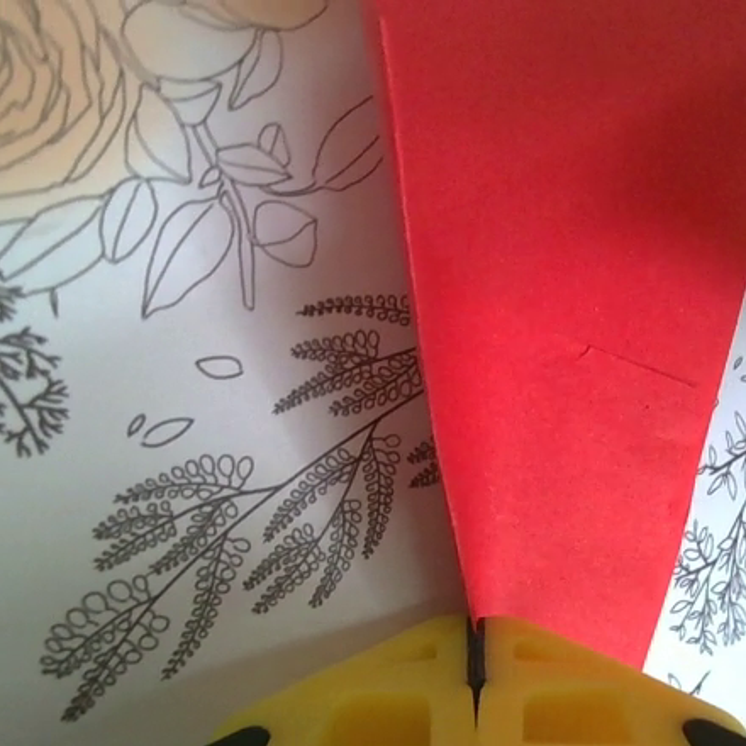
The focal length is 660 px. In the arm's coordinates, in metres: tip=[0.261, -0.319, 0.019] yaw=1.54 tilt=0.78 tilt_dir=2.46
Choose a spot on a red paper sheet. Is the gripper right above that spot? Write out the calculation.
Red paper sheet: pixel (585, 255)
Spot straight below the gripper: (460, 644)
Offset right in the image ~ 0.021 m
Offset up in the image ~ 0.062 m
Image right, in the arm's axes = (cos(yaw), sin(yaw)) = (cos(1.54), sin(1.54)) = (0.031, 1.000)
Image up, in the arm's axes = (-sin(yaw), cos(yaw)) = (-1.000, 0.031)
Move = offset right * image right + offset up * image up = 0.021 * (0.031, 1.000) + 0.062 * (-1.000, 0.031) = (-0.061, 0.023) m
Goal = tip + move = (0.261, -0.319) + (-0.061, 0.023) = (0.200, -0.296) m
Distance to move = sqrt((-0.061)**2 + 0.023**2) = 0.065 m
Lined up (within 0.02 m)? 0.065 >= 0.02, so no
